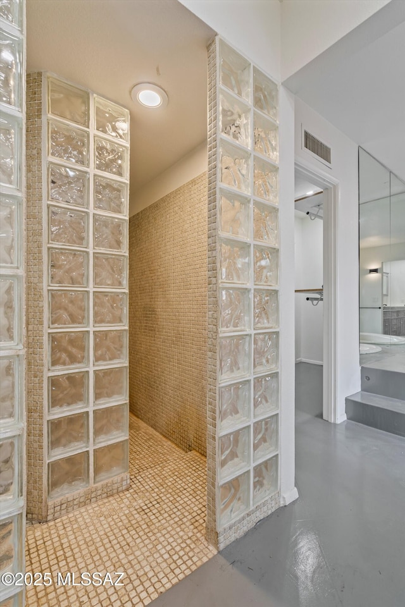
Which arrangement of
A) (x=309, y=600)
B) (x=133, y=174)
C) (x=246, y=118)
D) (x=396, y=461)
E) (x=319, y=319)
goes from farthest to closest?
1. (x=319, y=319)
2. (x=133, y=174)
3. (x=396, y=461)
4. (x=246, y=118)
5. (x=309, y=600)

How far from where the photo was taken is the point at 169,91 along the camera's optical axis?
1.57 meters

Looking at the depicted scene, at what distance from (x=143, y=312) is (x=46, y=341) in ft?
4.64

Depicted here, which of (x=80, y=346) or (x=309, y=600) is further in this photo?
(x=80, y=346)

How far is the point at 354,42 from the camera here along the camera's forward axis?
1240 mm

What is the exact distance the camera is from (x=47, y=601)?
3.36 feet

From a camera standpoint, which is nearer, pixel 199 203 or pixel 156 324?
pixel 199 203

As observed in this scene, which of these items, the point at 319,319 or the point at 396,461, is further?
the point at 319,319

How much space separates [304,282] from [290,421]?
4.07 meters

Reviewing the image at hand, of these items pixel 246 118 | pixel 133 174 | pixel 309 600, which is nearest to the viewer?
pixel 309 600

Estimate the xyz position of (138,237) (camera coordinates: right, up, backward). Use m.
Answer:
(-0.67, 0.69, -2.97)

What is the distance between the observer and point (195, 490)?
1.66 metres

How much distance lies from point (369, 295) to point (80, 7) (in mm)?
3052

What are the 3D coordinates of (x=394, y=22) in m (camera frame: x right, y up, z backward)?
(0.78, 1.15, -1.16)

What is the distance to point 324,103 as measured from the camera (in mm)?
2066

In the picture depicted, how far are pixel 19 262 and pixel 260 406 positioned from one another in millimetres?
1196

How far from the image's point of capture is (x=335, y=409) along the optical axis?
2502 millimetres

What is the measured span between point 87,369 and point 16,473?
2.63ft

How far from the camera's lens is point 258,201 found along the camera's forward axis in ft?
4.54

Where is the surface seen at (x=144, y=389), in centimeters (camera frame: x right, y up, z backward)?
(-57, -86, -281)

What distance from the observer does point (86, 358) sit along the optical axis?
5.21 feet

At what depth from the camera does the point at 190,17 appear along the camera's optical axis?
114cm

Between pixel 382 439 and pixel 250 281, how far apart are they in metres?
1.89
